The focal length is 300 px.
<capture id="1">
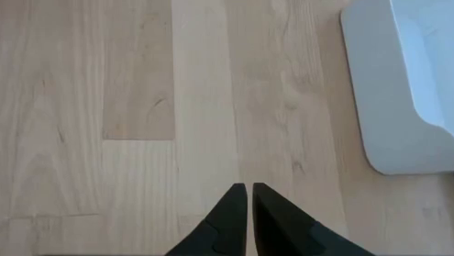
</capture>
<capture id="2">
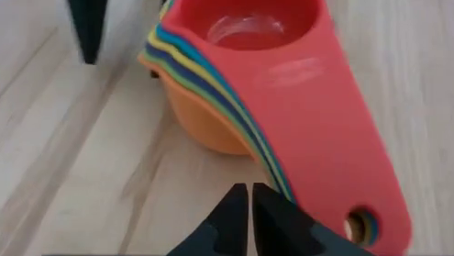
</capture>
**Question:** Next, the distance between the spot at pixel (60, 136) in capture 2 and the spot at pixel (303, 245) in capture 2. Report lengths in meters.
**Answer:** The estimated distance from the spot at pixel (303, 245) in capture 2 to the spot at pixel (60, 136) in capture 2 is 0.157 m.

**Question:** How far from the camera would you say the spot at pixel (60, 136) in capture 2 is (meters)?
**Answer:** The distance between the lens and the spot at pixel (60, 136) in capture 2 is 0.169 m.

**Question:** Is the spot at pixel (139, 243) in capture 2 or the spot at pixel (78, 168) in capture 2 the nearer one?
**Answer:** When the spot at pixel (139, 243) in capture 2 and the spot at pixel (78, 168) in capture 2 are compared by distance to the camera, the closer is the spot at pixel (139, 243) in capture 2.

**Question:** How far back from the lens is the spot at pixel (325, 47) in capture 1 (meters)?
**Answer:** From the look of it, the spot at pixel (325, 47) in capture 1 is 0.288 m from the camera.

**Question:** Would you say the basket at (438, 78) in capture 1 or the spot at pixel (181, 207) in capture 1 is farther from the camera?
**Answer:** Ranking the basket at (438, 78) in capture 1 and the spot at pixel (181, 207) in capture 1 by depth, the farther comes out as the basket at (438, 78) in capture 1.

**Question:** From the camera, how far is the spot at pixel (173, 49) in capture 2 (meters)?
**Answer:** In camera coordinates, the spot at pixel (173, 49) in capture 2 has a depth of 0.118 m.

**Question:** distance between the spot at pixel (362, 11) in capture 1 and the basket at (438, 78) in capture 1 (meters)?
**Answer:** Going straight from the spot at pixel (362, 11) in capture 1 to the basket at (438, 78) in capture 1 covers 0.128 m.

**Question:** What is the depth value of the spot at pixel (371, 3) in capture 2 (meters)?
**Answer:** The camera sees the spot at pixel (371, 3) in capture 2 at a depth of 0.230 m.

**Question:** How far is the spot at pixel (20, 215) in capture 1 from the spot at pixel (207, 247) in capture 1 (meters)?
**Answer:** The distance from the spot at pixel (20, 215) in capture 1 to the spot at pixel (207, 247) in capture 1 is 0.144 m.

